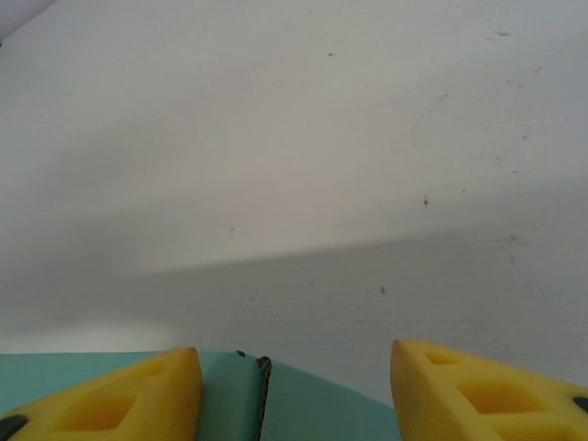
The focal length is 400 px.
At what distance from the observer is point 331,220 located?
21.7cm

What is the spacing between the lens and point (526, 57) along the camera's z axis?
0.19 metres

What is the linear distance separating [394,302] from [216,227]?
0.13m

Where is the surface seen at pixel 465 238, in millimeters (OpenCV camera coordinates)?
(76, 8, 178)

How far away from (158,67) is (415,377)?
37.5 centimetres

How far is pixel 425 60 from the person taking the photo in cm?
22.1

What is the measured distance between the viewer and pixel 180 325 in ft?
0.81

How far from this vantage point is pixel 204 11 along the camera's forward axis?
1.194 ft

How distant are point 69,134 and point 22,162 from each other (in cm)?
9.1

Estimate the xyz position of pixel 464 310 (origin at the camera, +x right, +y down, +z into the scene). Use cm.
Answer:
(7.1, 3.8, 16.9)

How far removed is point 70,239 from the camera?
1.139 feet

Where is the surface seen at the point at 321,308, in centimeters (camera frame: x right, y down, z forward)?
(1.4, 4.4, 20.2)

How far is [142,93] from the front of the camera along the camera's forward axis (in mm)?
372

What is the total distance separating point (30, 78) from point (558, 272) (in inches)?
26.03

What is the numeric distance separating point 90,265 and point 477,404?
12.42 inches

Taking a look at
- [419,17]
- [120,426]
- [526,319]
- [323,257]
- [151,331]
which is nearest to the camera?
[120,426]

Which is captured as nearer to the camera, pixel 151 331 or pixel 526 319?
pixel 526 319

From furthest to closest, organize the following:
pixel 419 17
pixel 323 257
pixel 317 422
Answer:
1. pixel 419 17
2. pixel 323 257
3. pixel 317 422

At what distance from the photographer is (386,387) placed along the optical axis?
0.568ft

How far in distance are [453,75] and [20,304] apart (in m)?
0.39

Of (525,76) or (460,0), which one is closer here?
(525,76)

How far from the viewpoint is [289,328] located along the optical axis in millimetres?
207

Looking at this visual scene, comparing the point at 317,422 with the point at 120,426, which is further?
the point at 317,422
